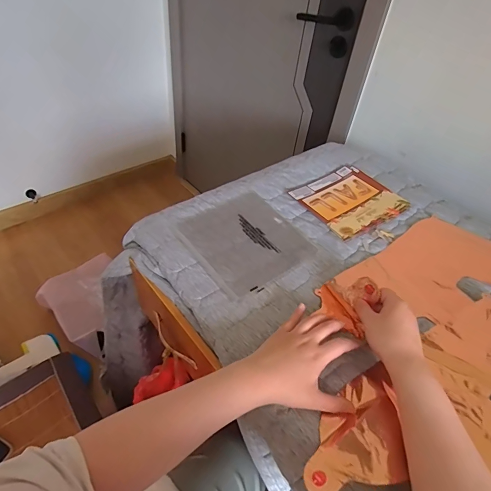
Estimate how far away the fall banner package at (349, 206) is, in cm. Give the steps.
Edge pixels: (288, 191), (409, 206)
Actual size: about 25.7 cm
Size in the image = sqrt((409 - 288)^2 + (206 - 191)^2) = 122 px
Focal length: about 350 px
Distance from the camera = focal length * actual size / size in the image = 350 * 25.7 / 122 = 73.7 cm
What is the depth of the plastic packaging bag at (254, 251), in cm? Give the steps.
Edge pixels: (212, 276), (289, 223)
Actual size: about 17.1 cm
Size in the image = sqrt((289 - 212)^2 + (276 - 223)^2) = 93 px
Distance from the camera = focal length * actual size / size in the image = 350 * 17.1 / 93 = 64.4 cm
